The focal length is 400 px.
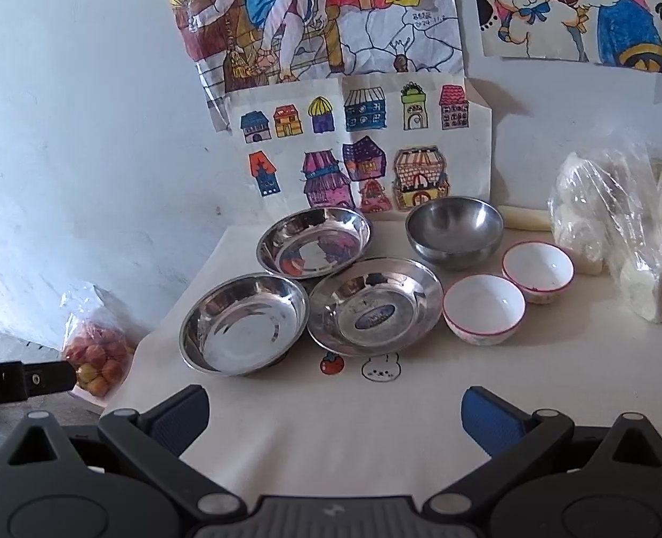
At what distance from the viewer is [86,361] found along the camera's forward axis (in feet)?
3.401

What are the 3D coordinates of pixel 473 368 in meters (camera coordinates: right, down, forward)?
(0.143, 0.098, 0.368)

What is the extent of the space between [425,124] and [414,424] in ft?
1.213

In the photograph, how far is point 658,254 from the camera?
0.301 meters

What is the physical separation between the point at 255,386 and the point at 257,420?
0.045 m

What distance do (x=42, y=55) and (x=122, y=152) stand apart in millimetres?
294

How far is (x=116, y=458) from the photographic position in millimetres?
67

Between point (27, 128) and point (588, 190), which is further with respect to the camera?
point (27, 128)

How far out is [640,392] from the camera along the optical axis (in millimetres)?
284

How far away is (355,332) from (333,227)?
0.644 feet

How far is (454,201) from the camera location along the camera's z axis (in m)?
0.511

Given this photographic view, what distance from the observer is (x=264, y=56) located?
1.583ft

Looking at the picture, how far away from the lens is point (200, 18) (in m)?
0.449

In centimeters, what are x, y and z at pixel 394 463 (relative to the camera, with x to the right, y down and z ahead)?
(5.6, 16.9, 31.1)

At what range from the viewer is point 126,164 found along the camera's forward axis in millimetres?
679

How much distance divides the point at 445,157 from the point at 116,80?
1.824 ft

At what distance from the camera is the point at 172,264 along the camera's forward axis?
840mm

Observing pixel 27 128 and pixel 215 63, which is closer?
pixel 215 63

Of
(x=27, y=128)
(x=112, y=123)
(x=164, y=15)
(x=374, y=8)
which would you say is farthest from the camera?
(x=27, y=128)

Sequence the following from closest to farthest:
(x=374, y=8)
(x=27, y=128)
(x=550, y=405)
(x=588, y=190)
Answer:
(x=550, y=405) < (x=588, y=190) < (x=374, y=8) < (x=27, y=128)

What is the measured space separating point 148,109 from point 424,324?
0.557 meters

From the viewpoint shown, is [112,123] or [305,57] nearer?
[305,57]

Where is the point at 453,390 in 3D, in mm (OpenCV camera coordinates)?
(119, 116, 355)
